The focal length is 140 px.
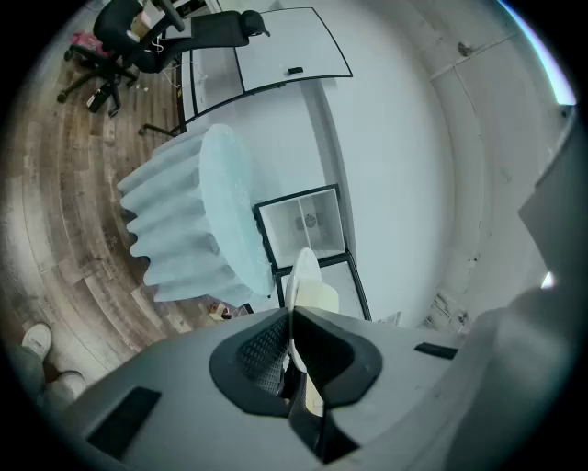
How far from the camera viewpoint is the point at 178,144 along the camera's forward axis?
36.5 centimetres

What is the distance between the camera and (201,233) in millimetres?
344

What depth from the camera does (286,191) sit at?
1147 millimetres

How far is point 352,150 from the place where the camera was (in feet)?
3.316

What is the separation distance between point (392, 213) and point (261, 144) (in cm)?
137.2

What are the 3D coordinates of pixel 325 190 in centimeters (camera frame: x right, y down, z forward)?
(16.2, -22.7, 68.5)

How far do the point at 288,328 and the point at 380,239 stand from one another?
1.475 meters

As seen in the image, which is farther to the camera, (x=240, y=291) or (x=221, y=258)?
(x=240, y=291)

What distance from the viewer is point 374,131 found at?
95.0cm

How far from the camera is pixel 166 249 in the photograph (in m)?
0.361

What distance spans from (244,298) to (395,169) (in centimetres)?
153.7

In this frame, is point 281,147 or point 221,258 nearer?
point 221,258

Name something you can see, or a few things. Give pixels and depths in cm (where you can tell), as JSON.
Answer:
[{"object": "fridge", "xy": [303, 221], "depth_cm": 92.2}, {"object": "plate", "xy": [301, 275]}, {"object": "food", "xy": [322, 298]}]

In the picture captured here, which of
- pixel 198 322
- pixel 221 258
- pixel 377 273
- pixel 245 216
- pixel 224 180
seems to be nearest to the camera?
pixel 221 258

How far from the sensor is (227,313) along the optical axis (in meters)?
1.089

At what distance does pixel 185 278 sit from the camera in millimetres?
409

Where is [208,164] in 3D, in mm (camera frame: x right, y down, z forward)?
(-279, -230, 380)

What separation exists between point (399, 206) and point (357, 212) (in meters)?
0.471
